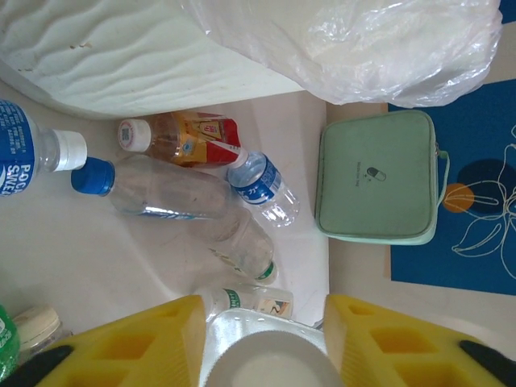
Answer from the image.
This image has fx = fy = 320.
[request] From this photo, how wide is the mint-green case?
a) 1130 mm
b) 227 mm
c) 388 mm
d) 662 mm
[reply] b) 227 mm
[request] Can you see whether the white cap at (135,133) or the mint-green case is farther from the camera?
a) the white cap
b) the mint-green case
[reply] b) the mint-green case
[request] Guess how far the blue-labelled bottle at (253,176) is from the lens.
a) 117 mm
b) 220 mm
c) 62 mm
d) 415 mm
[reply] d) 415 mm
